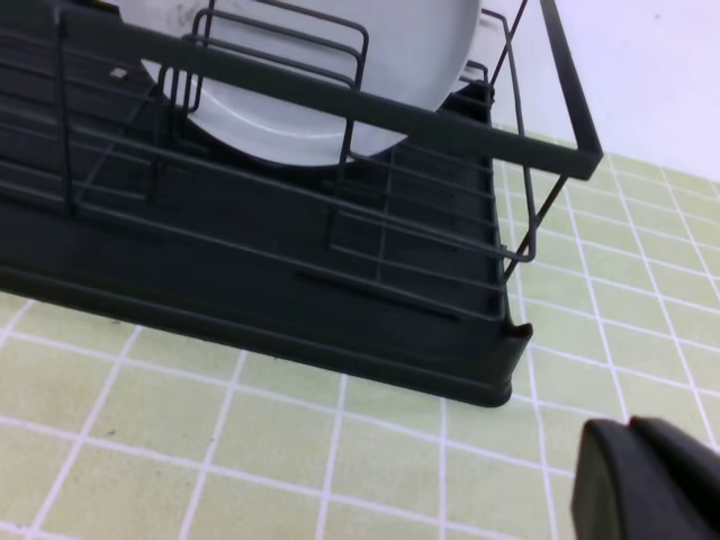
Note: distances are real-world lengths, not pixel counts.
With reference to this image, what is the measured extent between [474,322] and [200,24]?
0.231m

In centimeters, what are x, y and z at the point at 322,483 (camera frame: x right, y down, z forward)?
(-1.0, 7.8, 27.7)

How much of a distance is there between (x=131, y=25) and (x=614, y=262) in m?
0.339

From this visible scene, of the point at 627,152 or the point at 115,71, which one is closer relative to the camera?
the point at 115,71

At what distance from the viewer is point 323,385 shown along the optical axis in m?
0.314

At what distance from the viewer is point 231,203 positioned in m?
0.379

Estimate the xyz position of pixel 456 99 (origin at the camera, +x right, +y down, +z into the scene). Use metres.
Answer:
(0.080, -0.141, 0.507)

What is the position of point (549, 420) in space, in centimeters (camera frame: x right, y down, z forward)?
(9.9, 6.4, 33.7)

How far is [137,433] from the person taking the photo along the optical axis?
0.897 feet

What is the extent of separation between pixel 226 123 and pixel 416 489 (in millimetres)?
242

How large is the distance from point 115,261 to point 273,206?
98 mm

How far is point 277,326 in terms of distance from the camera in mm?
323

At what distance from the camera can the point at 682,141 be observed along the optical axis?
0.581m

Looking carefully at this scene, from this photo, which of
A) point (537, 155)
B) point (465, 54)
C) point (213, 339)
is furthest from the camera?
point (465, 54)

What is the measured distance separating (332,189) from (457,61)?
10.3 cm

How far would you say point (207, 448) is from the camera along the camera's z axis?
276 millimetres

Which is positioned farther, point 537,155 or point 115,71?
point 115,71

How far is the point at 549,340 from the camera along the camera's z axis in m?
0.383

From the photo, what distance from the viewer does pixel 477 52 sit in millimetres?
547

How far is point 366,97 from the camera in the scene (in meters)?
0.260

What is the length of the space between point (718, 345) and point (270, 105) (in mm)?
310

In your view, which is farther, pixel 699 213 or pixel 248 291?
pixel 699 213

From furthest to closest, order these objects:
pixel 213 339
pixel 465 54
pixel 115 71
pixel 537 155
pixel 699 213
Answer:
pixel 699 213
pixel 115 71
pixel 465 54
pixel 213 339
pixel 537 155
